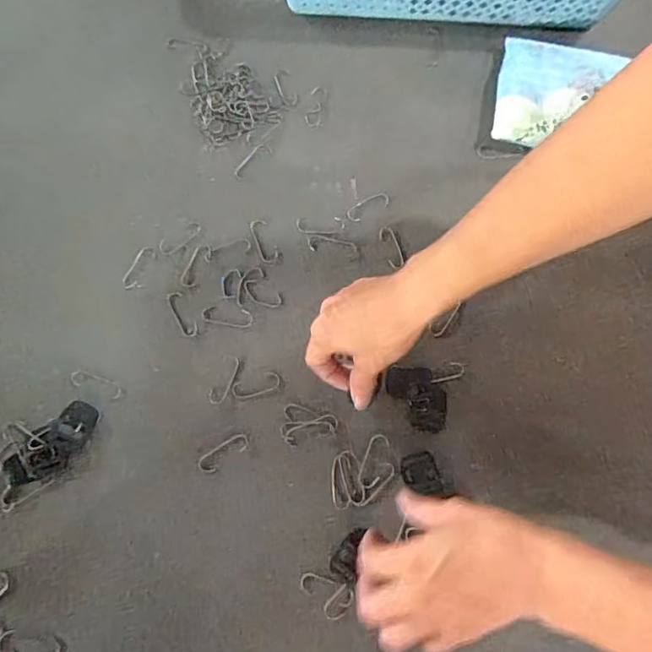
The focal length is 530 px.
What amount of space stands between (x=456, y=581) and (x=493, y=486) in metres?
0.143

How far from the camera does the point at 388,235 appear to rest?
48.8 centimetres

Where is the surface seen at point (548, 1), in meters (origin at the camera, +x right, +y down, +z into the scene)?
(0.213, -0.311, 0.511)

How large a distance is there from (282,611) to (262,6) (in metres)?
0.572

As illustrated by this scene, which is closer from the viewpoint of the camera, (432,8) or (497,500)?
(497,500)

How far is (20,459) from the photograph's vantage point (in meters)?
0.431

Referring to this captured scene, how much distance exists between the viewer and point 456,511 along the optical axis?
13.16 inches

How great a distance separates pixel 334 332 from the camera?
38.4 cm

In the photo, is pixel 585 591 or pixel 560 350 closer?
pixel 585 591

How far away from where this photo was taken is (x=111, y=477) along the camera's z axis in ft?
1.411

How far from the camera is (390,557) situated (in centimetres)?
33.9

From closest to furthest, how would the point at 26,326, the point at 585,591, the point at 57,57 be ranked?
the point at 585,591 < the point at 26,326 < the point at 57,57

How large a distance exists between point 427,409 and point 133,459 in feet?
0.803

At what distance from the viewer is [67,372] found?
449 mm

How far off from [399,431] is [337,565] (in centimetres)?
11.4

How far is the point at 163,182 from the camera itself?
494mm

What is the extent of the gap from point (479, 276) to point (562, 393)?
18.5cm

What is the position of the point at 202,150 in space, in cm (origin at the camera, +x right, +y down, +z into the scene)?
(-11.8, -16.7, 50.7)

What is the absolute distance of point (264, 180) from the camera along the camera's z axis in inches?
19.73

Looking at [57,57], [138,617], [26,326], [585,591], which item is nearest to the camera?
[585,591]

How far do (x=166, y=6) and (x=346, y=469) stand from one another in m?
0.496

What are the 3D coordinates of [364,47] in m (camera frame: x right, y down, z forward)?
(0.039, -0.282, 0.540)

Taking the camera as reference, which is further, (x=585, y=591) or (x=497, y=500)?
(x=497, y=500)
